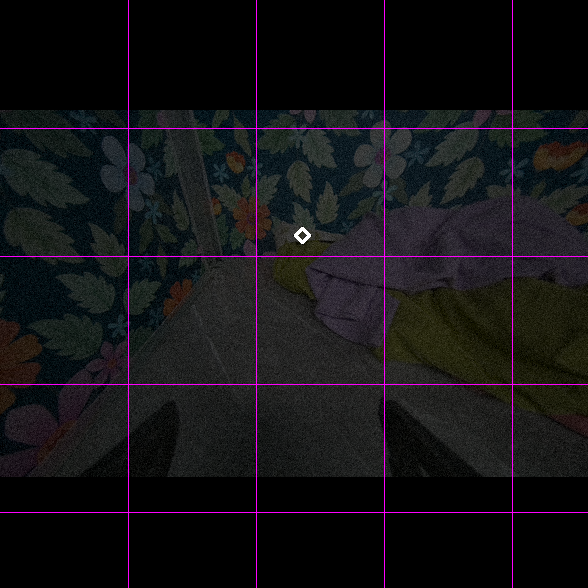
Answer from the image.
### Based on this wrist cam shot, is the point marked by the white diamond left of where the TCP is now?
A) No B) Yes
A)

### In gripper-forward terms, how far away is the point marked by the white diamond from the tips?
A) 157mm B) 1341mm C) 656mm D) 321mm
D)

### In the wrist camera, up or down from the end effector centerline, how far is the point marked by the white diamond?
Up by 12mm.

